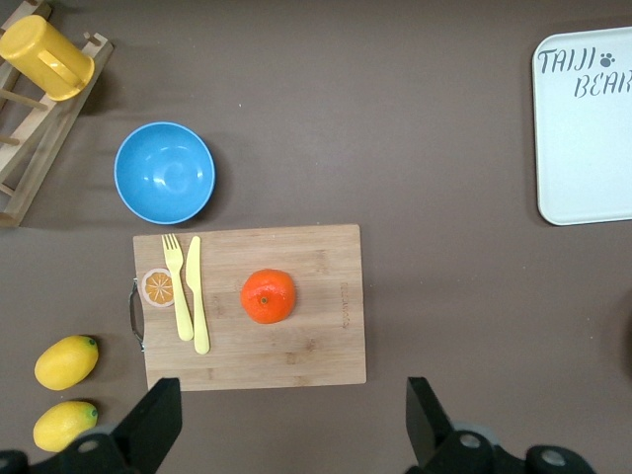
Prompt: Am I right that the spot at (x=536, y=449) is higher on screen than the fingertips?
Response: no

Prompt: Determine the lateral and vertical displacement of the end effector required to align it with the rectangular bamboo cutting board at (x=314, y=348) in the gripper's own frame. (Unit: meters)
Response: right by 0.003 meters and down by 0.131 meters

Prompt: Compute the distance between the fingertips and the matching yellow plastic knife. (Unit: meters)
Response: 0.427 meters

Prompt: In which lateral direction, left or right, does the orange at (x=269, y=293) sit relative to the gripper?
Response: left

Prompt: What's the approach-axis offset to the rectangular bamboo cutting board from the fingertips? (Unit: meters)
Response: 0.392 meters

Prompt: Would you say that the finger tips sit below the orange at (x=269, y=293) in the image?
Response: yes

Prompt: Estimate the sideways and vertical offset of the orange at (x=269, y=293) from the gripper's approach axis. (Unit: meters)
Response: left by 0.056 meters and down by 0.036 meters

